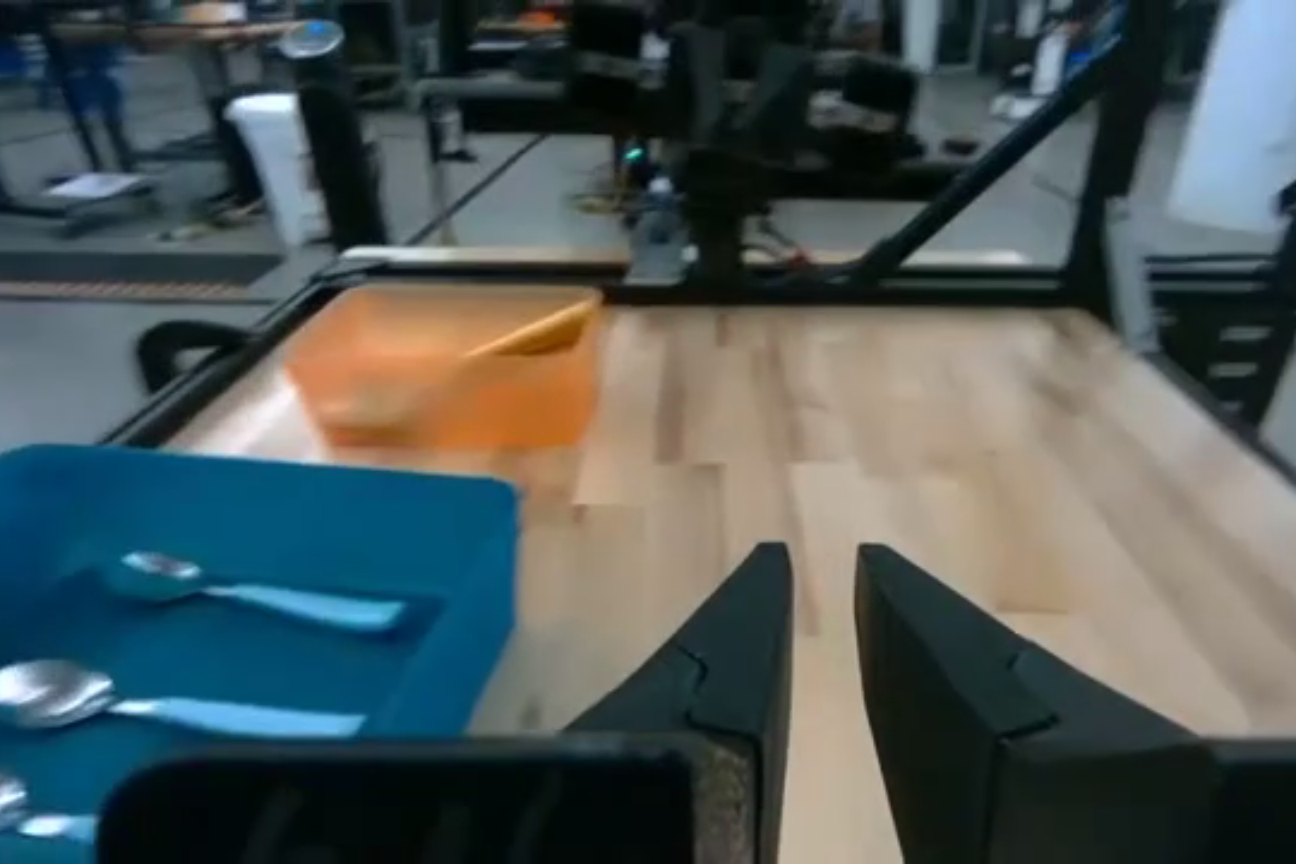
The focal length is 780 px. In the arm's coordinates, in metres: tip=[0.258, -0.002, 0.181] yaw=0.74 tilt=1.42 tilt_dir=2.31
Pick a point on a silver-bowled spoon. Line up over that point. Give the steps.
Silver-bowled spoon: at (39, 824)
Spot straight below the gripper: below the image
Error right in the image ≈ -0.255 m
Error up in the image ≈ 0.083 m
Image right, in the arm's axes = (cos(yaw), sin(yaw)) = (cos(0.74), sin(0.74)) = (0.738, 0.674)
Image up, in the arm's axes = (-sin(yaw), cos(yaw)) = (-0.674, 0.738)
Move = error right · image right + error up · image up = -0.255 · (0.738, 0.674) + 0.083 · (-0.674, 0.738) = (-0.244, -0.111) m
Target = tip + move = (0.258, -0.002) + (-0.244, -0.111) = (0.014, -0.113) m
Length of the move = √((-0.244)² + (-0.111)²) = 0.268 m
Lined up before moving (within 0.02 m)? 0.268 ≥ 0.02, so no
